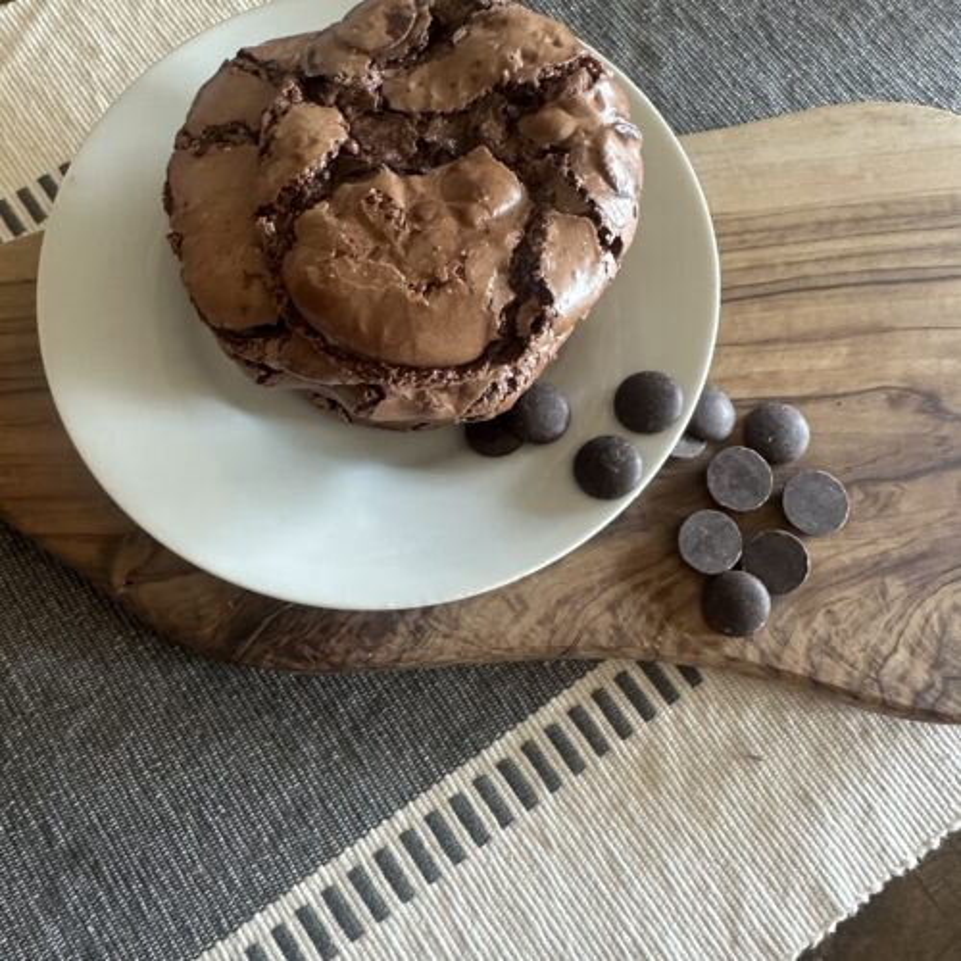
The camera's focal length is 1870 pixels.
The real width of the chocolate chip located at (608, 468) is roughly 1.6 centimeters.
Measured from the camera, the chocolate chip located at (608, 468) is 46.5 centimeters away.
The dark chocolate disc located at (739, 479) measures 1.7 centimeters across.
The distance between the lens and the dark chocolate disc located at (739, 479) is 49.4 centimeters.
